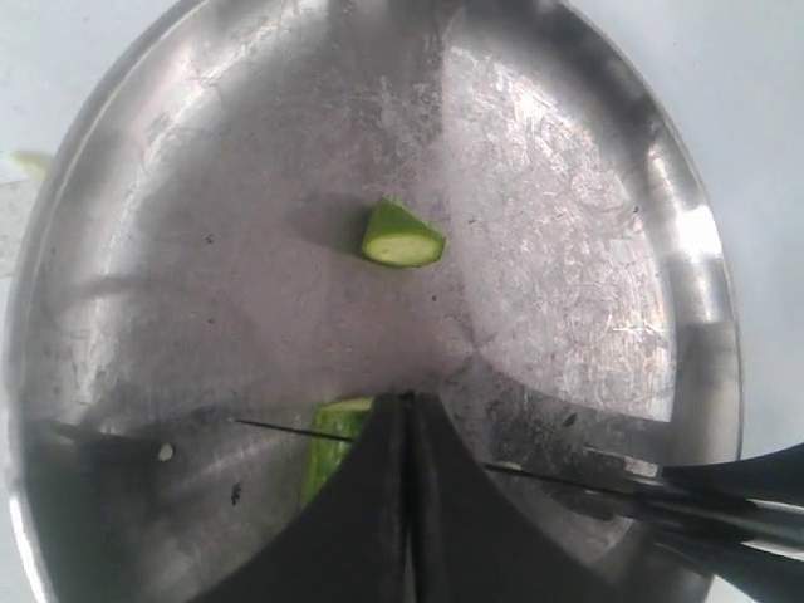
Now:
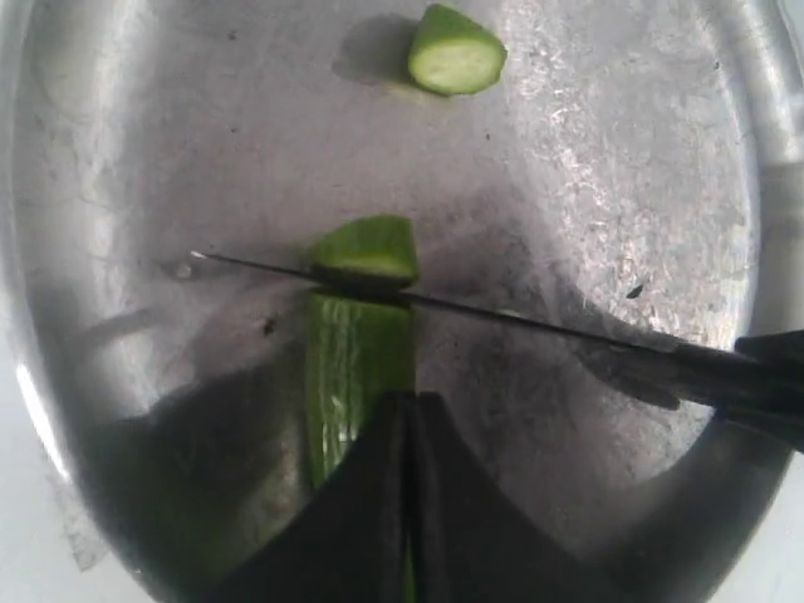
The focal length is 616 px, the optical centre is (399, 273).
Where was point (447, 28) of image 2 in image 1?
[393, 222]
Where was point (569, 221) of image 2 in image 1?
[508, 363]
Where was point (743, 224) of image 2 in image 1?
[665, 347]
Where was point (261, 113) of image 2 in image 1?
[235, 303]
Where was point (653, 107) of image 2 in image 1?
[580, 253]
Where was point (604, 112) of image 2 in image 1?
[537, 263]
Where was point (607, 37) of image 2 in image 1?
[536, 197]
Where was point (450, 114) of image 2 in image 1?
[401, 284]
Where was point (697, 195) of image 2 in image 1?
[623, 326]
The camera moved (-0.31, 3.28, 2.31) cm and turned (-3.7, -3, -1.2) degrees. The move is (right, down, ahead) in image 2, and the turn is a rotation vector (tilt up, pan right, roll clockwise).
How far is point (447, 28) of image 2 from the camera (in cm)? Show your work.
Same point in image 1: (393, 222)
Lens distortion: small
Without the rotation = (393, 222) rotated by (3.7, 3, 1.2) degrees = (427, 182)
Parallax in y = 182 - 28 = 154 px
Pixels from centre = 182 - 273 = -91 px
Depth = (focal length × move down - pixels from centre × move ahead) / parallax = (616 × 3.28 - (-91) × 2.31) / 154 = (2020.48 - (-210.21)) / 154 = 2230.69 / 154 = 14.5 cm
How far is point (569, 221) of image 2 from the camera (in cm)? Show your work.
Same point in image 1: (508, 363)
Lens distortion: small
Without the rotation = (508, 363) rotated by (3.7, 3, 1.2) degrees = (539, 326)
Parallax in y = 326 - 221 = 105 px
Pixels from centre = 326 - 273 = 53 px
Depth = (focal length × move down - pixels from centre × move ahead) / parallax = (616 × 3.28 - 53 × 2.31) / 105 = (2020.48 - 122.43) / 105 = 1898.05 / 105 = 18.1 cm
